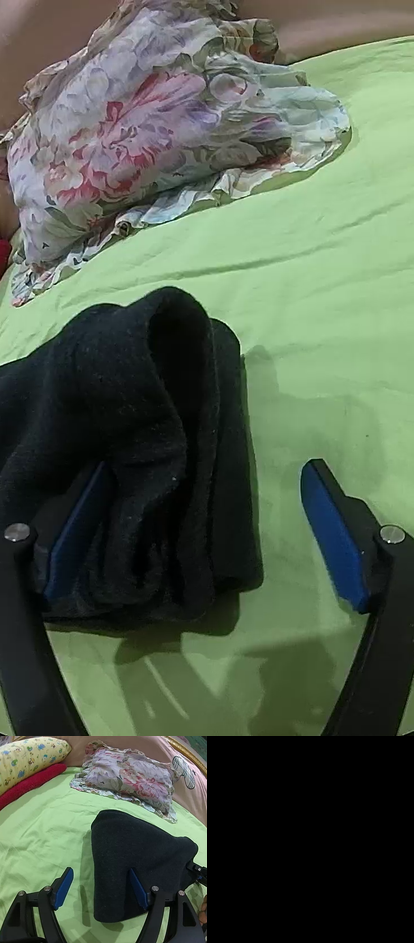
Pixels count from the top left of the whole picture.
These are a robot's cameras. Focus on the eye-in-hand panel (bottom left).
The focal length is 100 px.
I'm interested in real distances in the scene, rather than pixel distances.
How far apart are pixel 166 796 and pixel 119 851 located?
378 mm

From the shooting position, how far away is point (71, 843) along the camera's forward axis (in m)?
0.173

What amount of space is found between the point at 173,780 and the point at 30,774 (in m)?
0.625

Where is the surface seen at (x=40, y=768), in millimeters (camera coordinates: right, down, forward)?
(-258, -300, 265)

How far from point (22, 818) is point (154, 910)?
286 millimetres

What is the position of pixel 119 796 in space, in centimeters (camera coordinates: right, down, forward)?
(5.8, -15.5, 33.2)

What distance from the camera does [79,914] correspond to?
0.344 ft

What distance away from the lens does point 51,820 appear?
0.638 ft

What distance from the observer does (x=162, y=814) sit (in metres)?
0.345

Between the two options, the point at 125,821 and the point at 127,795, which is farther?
the point at 127,795

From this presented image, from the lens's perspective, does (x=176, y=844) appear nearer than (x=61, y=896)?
No

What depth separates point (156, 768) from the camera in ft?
0.923

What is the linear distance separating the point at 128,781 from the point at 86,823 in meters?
0.236

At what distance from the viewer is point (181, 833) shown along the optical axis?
313 millimetres

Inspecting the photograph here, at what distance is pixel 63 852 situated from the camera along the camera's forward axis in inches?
6.24

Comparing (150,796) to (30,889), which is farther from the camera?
(150,796)

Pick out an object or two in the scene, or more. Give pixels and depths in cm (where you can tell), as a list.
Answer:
- yellow patterned pillow (15,767)
- floral pillow (128,778): 30.2 cm
- red towel (20,790)
- dark pants (135,856): 12.2 cm
- green bedsheet (31,839): 15.3 cm
- pink headboard cushion (195,788)

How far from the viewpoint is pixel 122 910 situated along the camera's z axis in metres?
0.082
